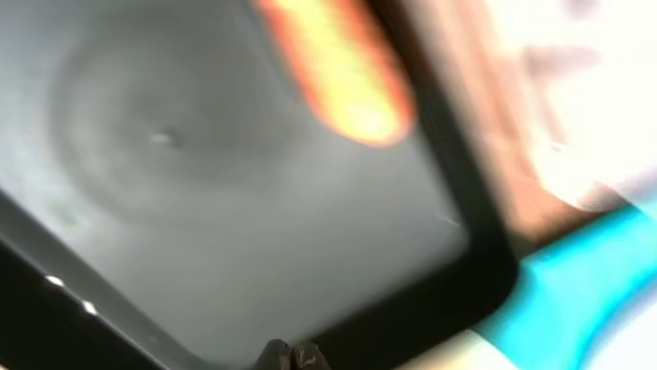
Which object lies further away from the lens, the spot at pixel (354,60) or the spot at pixel (231,335)?
a: the spot at pixel (354,60)
b: the spot at pixel (231,335)
Answer: b: the spot at pixel (231,335)
Which object lies further away from the lens, the spot at pixel (414,184) or the spot at pixel (37,189)?
a: the spot at pixel (37,189)
b: the spot at pixel (414,184)
Answer: b: the spot at pixel (414,184)
Which object lies further away from the lens, the spot at pixel (399,288) or the spot at pixel (418,50)?
a: the spot at pixel (418,50)
b: the spot at pixel (399,288)
Answer: b: the spot at pixel (399,288)
Between the spot at pixel (354,60) and the spot at pixel (37,189), what's the distance?
a: 18.3 in
b: 5.1 in
c: 9.7 in
Answer: b: 5.1 in
Camera distance of the spot at pixel (513,119)?
a: 7.6 in
b: 4.3 in
Answer: a: 7.6 in
